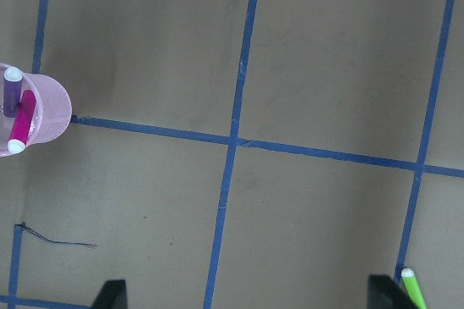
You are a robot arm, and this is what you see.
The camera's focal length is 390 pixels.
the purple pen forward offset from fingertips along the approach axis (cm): 21
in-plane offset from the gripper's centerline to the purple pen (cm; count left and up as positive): +20, +10
